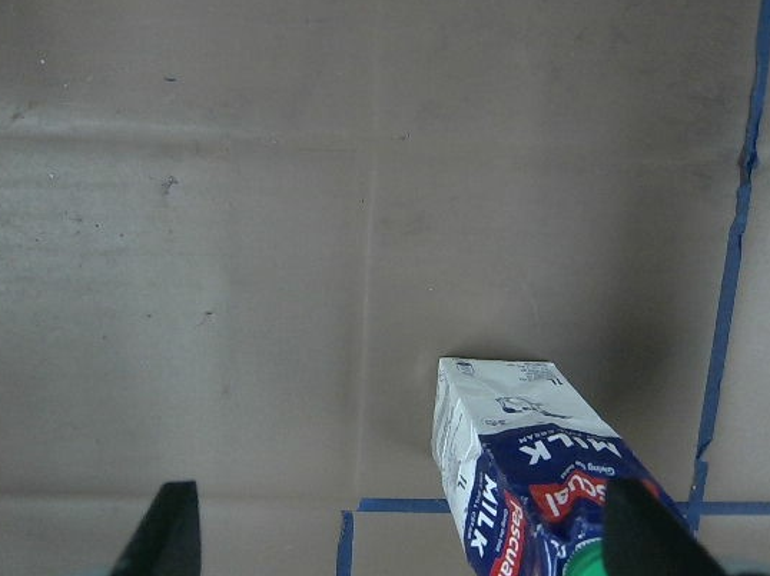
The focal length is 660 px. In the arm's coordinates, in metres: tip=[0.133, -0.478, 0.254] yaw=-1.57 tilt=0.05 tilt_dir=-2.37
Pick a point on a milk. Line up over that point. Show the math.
Milk: pixel (531, 485)
Where the gripper would land: (355, 298)
Error right in the picture ≈ 0.066 m
Error up in the picture ≈ -0.052 m
Picture right, in the arm's axes = (cos(yaw), sin(yaw)) = (cos(-1.57), sin(-1.57)) = (0.001, -1.000)
Picture up, in the arm's axes = (-sin(yaw), cos(yaw)) = (1.000, 0.001)
Move = error right × picture right + error up × picture up = 0.066 × (0.001, -1.000) + (-0.052) × (1.000, 0.001) = (-0.052, -0.066) m
Goal = tip + move = (0.133, -0.478) + (-0.052, -0.066) = (0.081, -0.544) m
Distance to move = √((-0.052)² + (-0.066)²) = 0.084 m
Lined up before moving (within 0.02 m)? 0.084 ≥ 0.02, so no
